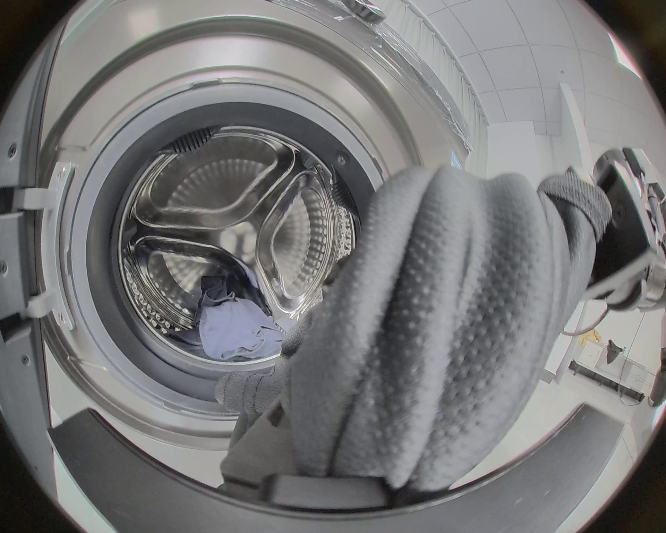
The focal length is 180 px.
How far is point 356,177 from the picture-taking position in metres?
0.175

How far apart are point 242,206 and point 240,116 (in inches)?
10.67

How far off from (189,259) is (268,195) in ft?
0.758

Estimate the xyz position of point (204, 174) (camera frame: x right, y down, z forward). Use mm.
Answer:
(-274, -195, 309)

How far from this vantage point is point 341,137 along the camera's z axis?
13.7 cm

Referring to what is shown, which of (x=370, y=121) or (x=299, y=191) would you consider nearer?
(x=370, y=121)

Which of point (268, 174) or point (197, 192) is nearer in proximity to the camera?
point (197, 192)

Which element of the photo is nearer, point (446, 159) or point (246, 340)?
point (446, 159)

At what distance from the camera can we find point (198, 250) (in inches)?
13.32

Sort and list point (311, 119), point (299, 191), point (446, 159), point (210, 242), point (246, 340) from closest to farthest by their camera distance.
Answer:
point (311, 119)
point (446, 159)
point (246, 340)
point (210, 242)
point (299, 191)

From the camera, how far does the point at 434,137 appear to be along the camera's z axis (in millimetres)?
195

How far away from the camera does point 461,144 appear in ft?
0.771

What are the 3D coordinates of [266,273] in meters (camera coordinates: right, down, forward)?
(-0.161, 0.021, 0.421)

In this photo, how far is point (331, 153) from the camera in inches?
6.36

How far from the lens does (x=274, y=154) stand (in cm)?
38.0

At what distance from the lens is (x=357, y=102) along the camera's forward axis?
0.140 m

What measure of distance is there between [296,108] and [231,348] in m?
0.352

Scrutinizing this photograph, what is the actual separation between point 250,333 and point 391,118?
395 millimetres

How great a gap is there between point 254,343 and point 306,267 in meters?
0.251

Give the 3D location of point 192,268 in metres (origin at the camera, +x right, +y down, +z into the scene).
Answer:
(-0.321, 0.007, 0.348)

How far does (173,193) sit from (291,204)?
27.1cm

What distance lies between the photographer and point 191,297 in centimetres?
35.9

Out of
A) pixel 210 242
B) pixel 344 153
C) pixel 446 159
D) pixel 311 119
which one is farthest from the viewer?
pixel 210 242
